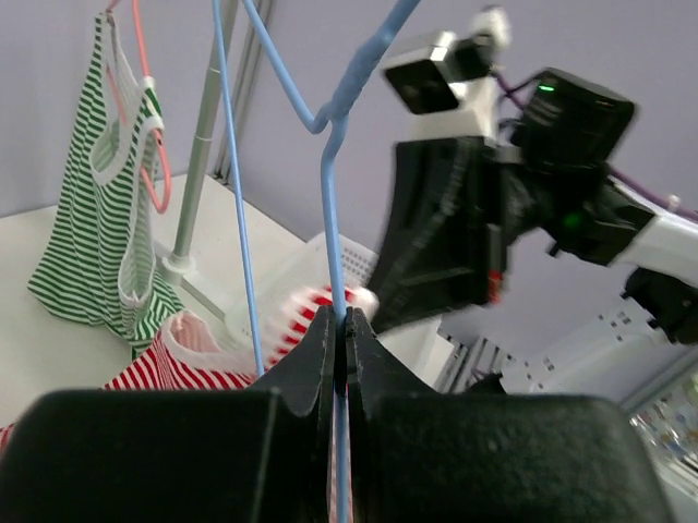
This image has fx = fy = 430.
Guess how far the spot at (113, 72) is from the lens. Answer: 0.465 m.
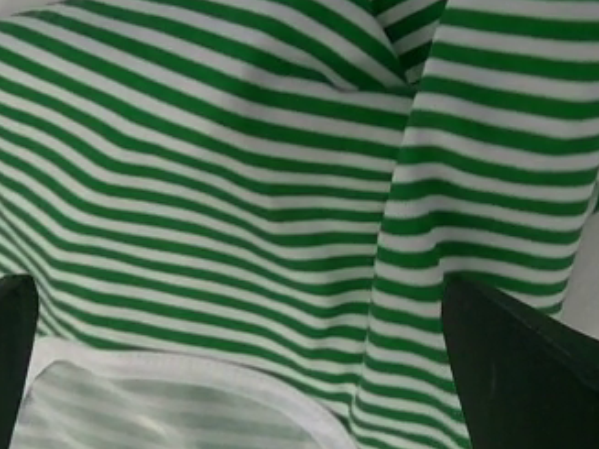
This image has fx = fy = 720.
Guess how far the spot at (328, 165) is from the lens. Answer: 0.210 m.
